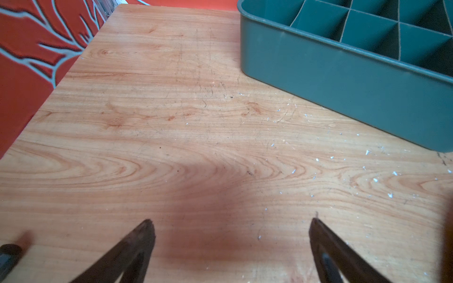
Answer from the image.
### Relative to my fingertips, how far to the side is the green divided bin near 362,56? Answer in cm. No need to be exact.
Maybe 13 cm right.

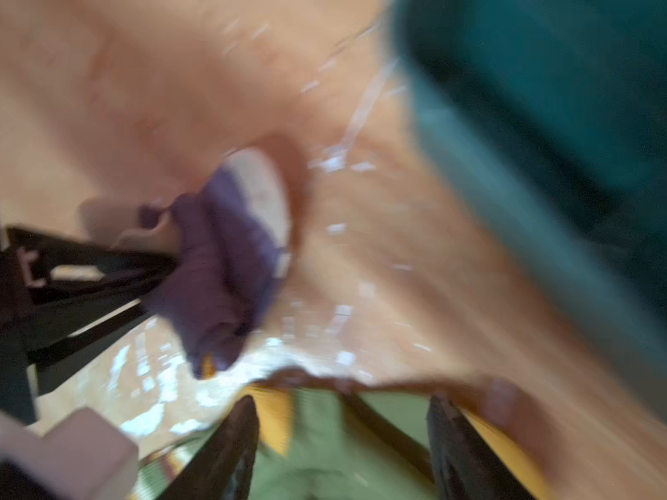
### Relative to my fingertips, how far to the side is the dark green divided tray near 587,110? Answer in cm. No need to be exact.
Maybe 14 cm right.

